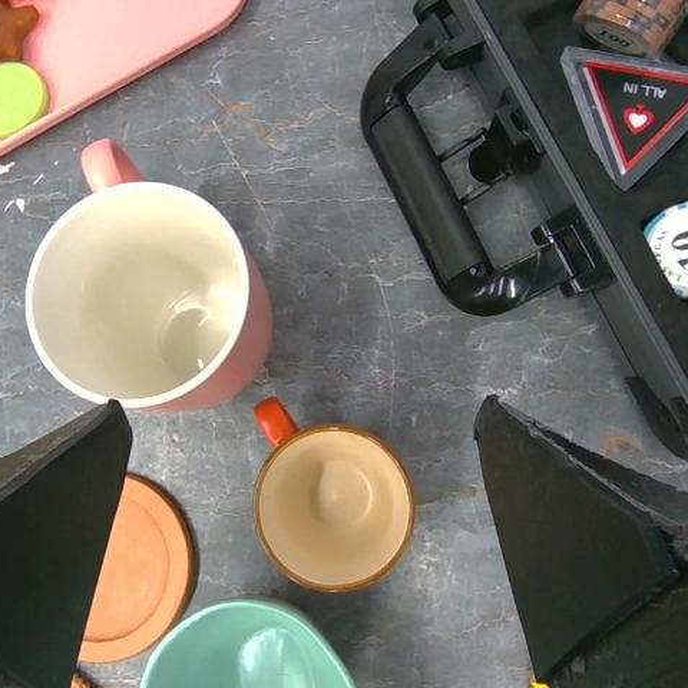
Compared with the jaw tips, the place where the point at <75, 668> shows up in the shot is lower.
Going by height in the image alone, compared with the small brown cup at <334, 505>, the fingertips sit higher.
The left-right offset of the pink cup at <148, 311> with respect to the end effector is 76 millimetres to the left.
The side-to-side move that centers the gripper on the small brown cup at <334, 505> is 14 millimetres to the right.
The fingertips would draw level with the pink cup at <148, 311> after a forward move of 121 millimetres.
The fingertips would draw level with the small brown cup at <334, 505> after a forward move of 45 millimetres.
